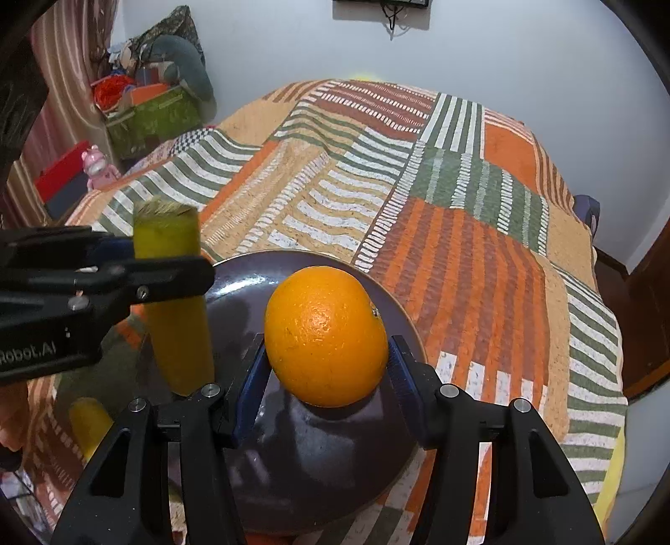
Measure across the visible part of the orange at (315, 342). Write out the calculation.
Real size ≈ 4.8 cm
Opposite edges: (272, 369), (375, 307)
Size in the image = √((375 − 272)² + (369 − 307)²) = 120 px
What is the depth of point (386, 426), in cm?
12.7
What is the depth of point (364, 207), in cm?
25.1
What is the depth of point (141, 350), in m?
0.143
